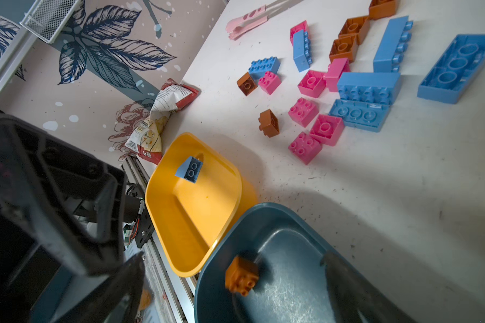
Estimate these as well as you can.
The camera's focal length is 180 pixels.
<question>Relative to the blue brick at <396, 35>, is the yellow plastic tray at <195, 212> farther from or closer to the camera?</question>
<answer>farther</answer>
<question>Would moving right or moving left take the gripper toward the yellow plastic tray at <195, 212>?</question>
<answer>left</answer>
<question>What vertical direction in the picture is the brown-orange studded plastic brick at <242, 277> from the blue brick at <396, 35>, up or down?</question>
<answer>down</answer>
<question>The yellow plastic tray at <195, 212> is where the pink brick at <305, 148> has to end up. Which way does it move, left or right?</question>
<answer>left</answer>
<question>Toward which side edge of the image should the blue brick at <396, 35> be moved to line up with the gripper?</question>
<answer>left</answer>
